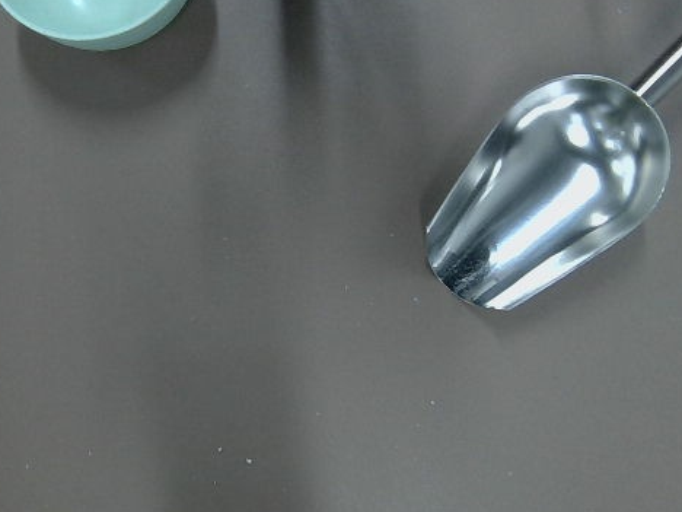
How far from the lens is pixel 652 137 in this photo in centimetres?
38.8

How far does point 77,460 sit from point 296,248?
0.190 metres

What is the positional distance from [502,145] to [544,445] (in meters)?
0.180

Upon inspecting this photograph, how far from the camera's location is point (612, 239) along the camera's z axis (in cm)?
39.4

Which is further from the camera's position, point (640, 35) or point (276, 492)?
point (640, 35)

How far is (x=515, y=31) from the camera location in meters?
0.438

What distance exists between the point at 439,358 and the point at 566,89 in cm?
17.4

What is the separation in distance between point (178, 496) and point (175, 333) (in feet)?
0.328

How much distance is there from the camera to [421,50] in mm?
438

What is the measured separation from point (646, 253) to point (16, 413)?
40.3 centimetres

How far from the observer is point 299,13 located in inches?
17.45

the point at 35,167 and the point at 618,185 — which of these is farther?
the point at 35,167

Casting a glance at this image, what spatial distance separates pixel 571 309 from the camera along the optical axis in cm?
41.6

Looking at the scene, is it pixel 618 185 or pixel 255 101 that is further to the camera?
pixel 255 101

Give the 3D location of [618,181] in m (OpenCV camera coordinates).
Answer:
(0.160, -0.043, 0.399)

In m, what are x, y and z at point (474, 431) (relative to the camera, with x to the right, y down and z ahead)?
(0.080, 0.105, 0.408)

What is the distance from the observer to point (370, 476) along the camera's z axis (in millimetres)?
406

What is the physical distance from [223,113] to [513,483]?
0.292 m

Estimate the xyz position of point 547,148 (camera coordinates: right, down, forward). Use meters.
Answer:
(0.120, -0.063, 0.403)

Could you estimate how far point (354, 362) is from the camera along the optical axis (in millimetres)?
415

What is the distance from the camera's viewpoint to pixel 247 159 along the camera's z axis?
0.432 m
